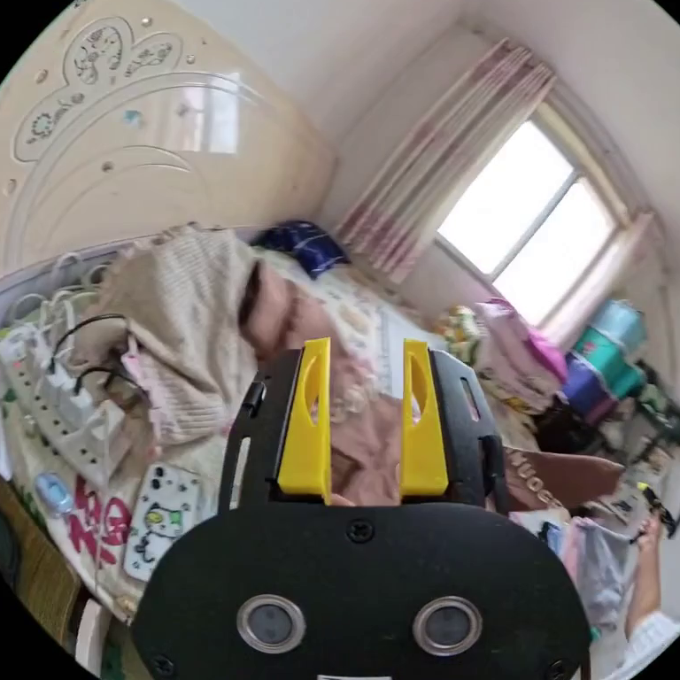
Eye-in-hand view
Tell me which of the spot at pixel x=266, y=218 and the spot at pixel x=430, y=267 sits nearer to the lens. the spot at pixel x=266, y=218
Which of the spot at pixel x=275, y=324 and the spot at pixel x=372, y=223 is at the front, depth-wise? the spot at pixel x=275, y=324
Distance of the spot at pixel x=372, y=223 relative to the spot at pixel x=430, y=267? approx. 0.71 meters
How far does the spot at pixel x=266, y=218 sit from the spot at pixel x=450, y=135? approx. 1.69 meters
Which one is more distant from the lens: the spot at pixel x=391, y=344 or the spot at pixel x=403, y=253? the spot at pixel x=403, y=253
